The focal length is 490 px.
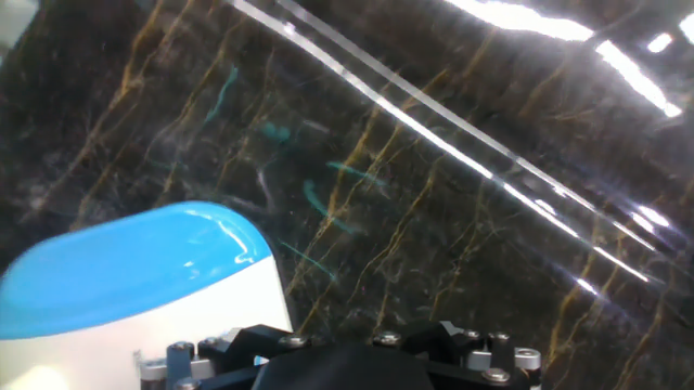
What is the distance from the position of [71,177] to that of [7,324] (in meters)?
0.086

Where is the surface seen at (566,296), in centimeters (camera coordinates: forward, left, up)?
(27.8, -12.2, -6.0)

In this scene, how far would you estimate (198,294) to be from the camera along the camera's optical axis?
253mm

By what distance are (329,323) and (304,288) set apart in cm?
2.4

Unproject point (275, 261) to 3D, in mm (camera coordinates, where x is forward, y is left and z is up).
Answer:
(284, 43, -41)

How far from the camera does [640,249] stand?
282 millimetres

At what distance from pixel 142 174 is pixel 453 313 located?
198 mm

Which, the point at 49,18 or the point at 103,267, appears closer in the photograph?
the point at 103,267

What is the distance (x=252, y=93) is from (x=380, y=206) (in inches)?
4.01

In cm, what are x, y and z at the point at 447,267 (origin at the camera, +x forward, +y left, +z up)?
(28.2, -5.6, -4.4)

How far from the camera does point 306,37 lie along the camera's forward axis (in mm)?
296

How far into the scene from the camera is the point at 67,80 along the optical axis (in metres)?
0.295

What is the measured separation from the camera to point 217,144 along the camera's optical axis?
0.291 meters

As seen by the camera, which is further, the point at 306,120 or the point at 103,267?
the point at 306,120

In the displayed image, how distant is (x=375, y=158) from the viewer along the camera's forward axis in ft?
0.946

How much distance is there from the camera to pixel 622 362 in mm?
274

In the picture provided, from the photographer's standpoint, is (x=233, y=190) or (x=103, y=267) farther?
(x=233, y=190)

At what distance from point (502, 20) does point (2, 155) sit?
309mm

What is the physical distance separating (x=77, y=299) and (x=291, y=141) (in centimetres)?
14.0

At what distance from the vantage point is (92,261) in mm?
260

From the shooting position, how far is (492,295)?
0.280 metres
